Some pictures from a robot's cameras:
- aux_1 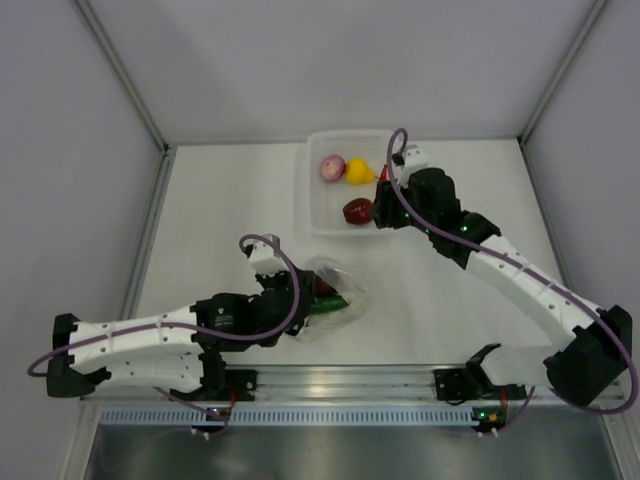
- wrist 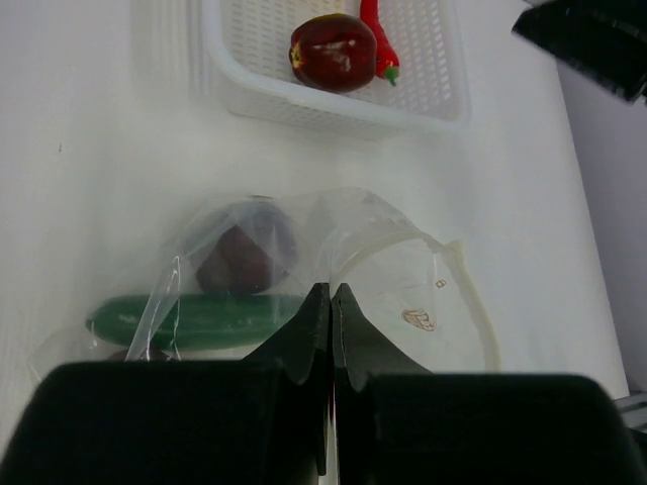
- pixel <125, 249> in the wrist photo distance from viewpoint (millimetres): 313
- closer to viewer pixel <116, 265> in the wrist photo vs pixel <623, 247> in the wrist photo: pixel <116, 265> in the wrist photo
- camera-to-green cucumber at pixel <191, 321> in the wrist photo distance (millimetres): 288
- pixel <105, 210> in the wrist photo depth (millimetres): 312
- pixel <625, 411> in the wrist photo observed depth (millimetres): 580
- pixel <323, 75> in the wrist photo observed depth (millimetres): 385
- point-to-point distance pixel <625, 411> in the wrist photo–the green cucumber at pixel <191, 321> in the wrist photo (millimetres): 644
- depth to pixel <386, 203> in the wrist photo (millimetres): 450
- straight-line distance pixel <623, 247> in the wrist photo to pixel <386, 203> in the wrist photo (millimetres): 463
